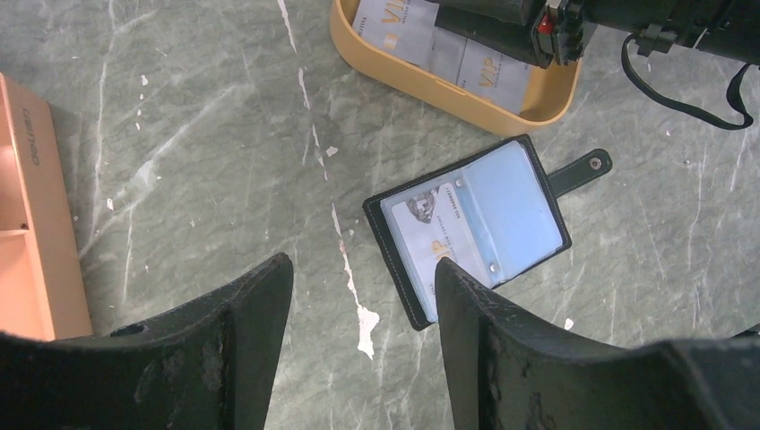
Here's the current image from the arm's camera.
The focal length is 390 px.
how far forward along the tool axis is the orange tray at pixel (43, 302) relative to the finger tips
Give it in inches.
0.2
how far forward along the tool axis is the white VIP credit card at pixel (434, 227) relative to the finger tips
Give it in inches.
3.7
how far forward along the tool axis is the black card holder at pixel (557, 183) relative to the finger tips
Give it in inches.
6.1
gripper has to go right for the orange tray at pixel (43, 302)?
no
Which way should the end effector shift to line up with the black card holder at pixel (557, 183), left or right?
right
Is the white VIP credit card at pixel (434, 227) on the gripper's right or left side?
right
